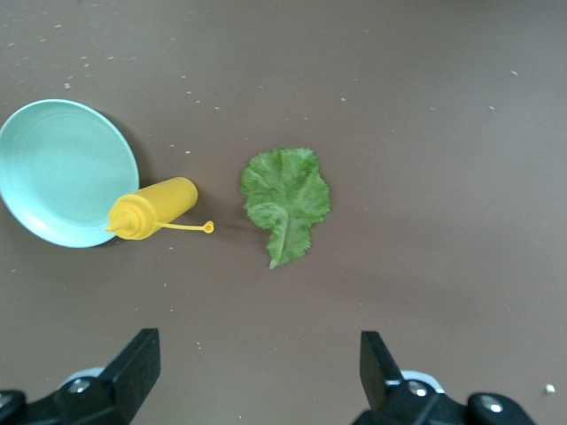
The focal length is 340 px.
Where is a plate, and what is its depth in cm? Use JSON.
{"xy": [67, 163], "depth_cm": 47.1}
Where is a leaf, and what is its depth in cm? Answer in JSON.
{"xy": [284, 189], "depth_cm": 45.6}
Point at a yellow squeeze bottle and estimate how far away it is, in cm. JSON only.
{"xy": [140, 212], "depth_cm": 33.0}
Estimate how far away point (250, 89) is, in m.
0.437
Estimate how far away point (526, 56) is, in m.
0.409
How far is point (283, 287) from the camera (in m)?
0.502
